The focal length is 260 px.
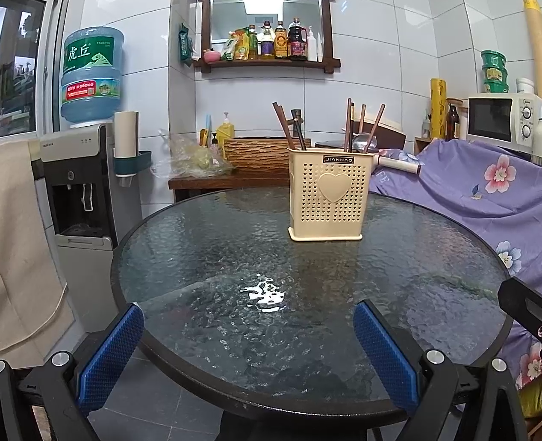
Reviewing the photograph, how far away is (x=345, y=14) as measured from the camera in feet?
3.692

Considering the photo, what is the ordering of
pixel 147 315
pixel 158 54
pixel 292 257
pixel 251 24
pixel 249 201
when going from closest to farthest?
pixel 147 315 → pixel 292 257 → pixel 249 201 → pixel 158 54 → pixel 251 24

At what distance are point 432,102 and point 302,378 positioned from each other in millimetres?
1535

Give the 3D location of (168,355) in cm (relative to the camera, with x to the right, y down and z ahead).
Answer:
(-9.3, 12.4, 20.6)

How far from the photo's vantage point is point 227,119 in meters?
1.309

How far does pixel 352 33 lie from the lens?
1169 millimetres

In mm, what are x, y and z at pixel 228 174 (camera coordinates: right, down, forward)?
(-172, -189, 1051)

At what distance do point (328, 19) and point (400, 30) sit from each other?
18.70 inches

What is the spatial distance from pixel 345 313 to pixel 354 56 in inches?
57.23

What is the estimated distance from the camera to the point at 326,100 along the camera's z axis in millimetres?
1314

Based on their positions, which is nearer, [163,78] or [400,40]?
[163,78]

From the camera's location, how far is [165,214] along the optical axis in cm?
58.7

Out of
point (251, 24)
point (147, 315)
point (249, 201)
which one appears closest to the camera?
point (147, 315)

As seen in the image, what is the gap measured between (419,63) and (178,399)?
6.916 feet

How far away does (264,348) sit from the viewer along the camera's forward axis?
226 mm

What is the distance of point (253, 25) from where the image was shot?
1.108 m

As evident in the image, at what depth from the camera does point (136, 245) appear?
42.7cm

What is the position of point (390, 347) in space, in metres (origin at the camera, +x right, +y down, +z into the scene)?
(0.042, 0.043, 0.077)

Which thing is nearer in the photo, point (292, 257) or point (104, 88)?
point (292, 257)

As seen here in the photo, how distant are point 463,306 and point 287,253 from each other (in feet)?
0.925

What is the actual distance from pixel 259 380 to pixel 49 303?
1083 millimetres

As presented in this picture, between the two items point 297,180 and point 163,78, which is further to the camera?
point 163,78

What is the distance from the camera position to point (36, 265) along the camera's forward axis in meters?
0.707
